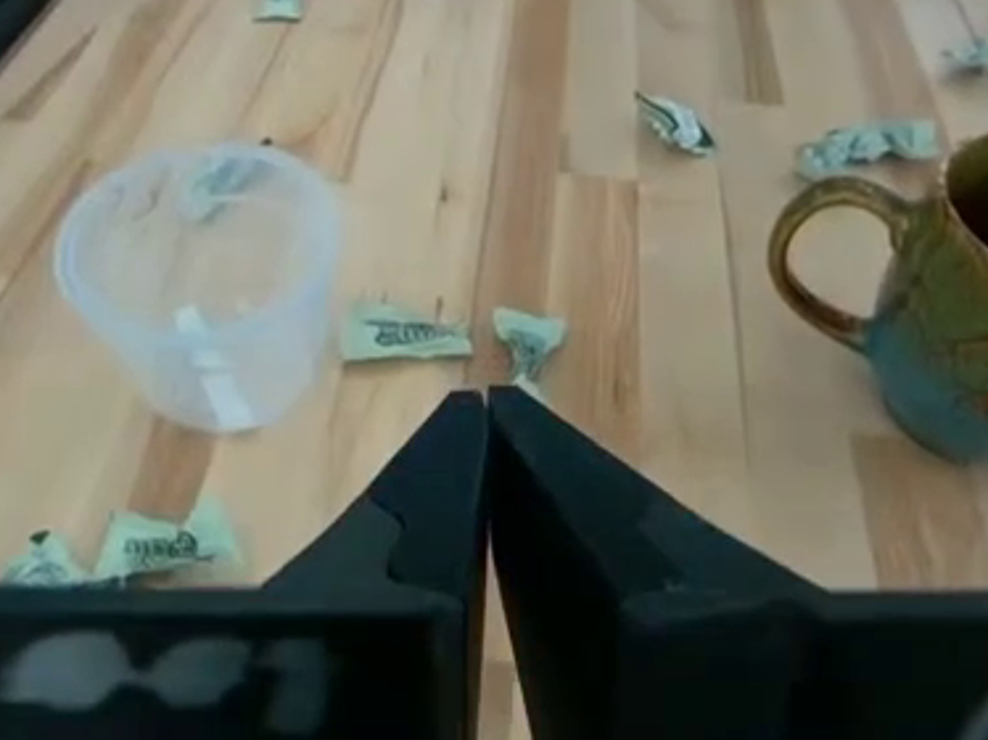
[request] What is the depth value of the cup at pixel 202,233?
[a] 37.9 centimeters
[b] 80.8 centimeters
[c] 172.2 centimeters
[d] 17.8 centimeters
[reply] a
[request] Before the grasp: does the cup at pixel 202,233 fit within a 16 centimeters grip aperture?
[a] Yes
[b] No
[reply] a
